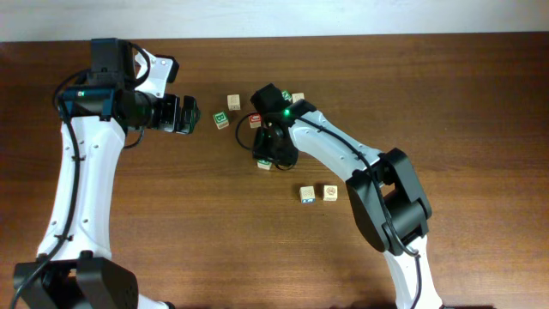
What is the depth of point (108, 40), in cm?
55.8
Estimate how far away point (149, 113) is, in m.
0.637
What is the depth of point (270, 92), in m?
0.759
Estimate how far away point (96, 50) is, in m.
0.558
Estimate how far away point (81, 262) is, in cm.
40.3
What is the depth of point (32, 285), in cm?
39.7
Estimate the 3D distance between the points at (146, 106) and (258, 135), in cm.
29.2
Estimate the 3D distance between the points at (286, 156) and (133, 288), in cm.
46.1
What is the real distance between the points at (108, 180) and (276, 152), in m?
0.406
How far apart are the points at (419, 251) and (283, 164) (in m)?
0.372
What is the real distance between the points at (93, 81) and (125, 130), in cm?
9.4
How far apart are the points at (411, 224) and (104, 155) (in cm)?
41.7
